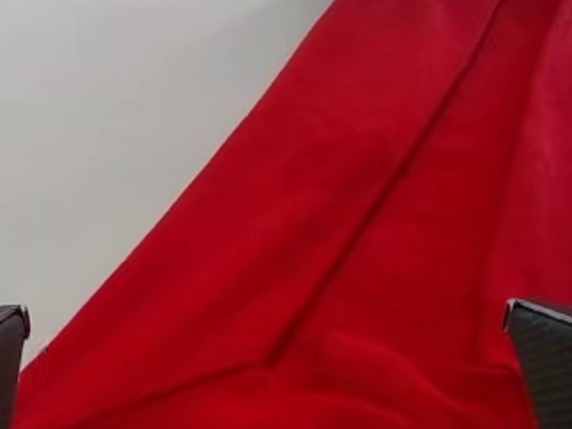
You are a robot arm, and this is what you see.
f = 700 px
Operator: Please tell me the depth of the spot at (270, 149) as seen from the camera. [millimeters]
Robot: approximately 264 millimeters
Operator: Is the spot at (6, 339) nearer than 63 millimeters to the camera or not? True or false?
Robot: false
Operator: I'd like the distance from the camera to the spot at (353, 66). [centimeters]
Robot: approximately 30.8 centimeters
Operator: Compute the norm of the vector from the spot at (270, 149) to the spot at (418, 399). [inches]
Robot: approximately 4.7 inches
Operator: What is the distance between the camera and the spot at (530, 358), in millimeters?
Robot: approximately 100 millimeters
